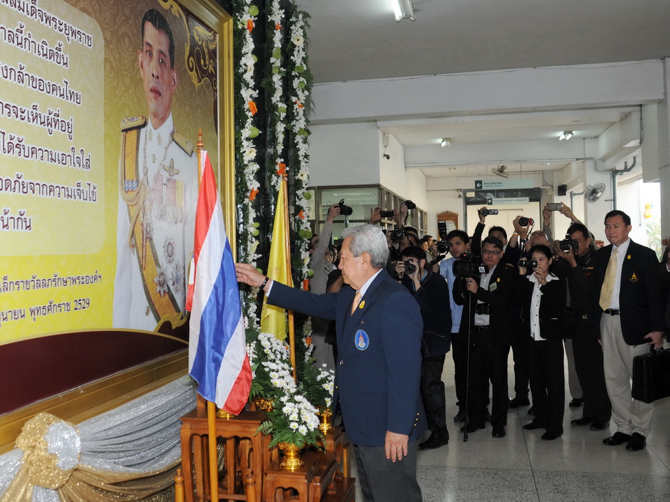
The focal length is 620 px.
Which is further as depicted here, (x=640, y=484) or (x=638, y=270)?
(x=638, y=270)

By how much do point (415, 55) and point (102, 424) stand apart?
19.9ft

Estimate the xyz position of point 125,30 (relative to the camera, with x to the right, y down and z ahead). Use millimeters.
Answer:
(-887, -937, 2609)

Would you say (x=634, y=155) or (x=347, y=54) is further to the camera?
(x=634, y=155)

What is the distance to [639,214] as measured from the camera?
13235 millimetres

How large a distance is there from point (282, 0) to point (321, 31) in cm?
214

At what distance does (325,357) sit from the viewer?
5.53 m

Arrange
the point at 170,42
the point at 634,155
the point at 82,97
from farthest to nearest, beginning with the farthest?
the point at 634,155
the point at 170,42
the point at 82,97

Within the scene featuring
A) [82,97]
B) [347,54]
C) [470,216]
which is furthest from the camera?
[470,216]

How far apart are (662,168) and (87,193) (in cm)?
769

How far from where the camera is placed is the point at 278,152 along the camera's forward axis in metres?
4.10

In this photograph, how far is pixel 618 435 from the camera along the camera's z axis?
188 inches

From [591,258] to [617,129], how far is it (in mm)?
6293

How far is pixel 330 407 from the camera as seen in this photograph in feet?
10.9

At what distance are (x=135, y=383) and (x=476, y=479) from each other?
246 cm

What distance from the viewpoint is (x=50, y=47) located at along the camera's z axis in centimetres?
214

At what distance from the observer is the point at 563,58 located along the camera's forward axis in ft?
24.7

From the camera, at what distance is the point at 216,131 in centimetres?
347

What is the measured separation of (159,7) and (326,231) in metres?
2.50

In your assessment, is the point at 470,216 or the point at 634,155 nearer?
the point at 634,155

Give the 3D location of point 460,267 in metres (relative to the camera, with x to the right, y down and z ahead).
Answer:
(0.97, 0.12, 4.78)

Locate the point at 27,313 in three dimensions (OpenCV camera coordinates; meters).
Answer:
(-1.00, 0.20, 2.00)

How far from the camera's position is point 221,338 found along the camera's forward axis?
2398mm
